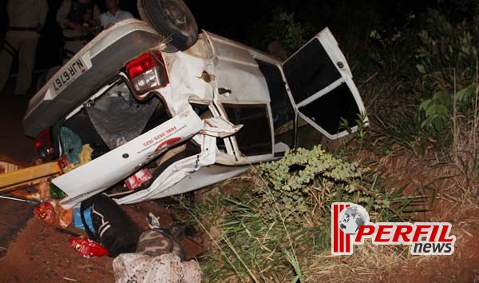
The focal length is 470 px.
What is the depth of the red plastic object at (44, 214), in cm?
446.9
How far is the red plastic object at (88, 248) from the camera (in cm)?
425.8
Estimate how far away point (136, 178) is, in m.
4.523
